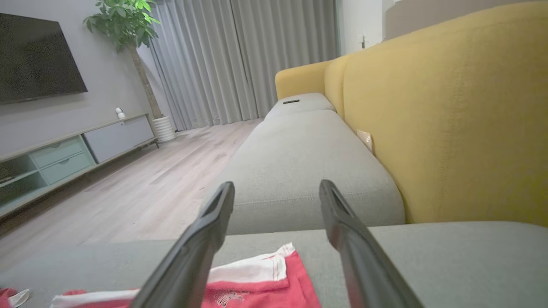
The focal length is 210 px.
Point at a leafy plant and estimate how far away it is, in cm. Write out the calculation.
Pixel: (124, 20)
Opposite edges: (87, 26), (150, 26)
Size in pixels = 150 - 87 = 63 px
Real size ≈ 71.2 cm
Distance = focal length × real size / size in pixels = 210 × 71.2 / 63 = 237.3 cm
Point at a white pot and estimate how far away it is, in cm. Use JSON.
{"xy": [162, 124], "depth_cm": 312.1}
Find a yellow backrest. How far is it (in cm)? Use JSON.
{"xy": [446, 87], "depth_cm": 36.7}
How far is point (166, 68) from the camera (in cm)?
349.4
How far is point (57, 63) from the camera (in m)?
1.968
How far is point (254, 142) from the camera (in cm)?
94.7
